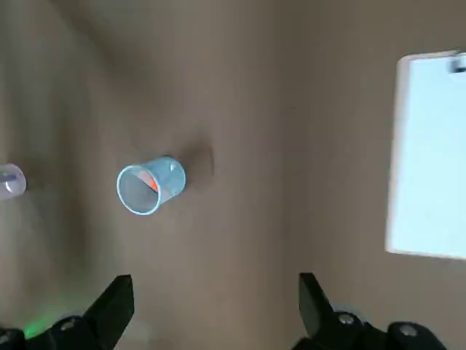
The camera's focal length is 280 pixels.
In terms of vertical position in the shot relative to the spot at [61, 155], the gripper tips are further down.
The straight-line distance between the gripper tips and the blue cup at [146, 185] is 0.424 m.
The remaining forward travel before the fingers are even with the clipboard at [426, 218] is 0.284 m.
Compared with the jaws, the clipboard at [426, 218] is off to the right.
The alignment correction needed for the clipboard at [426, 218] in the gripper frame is 0.311 m right and 0.045 m down.
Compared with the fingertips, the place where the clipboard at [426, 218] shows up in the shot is higher.
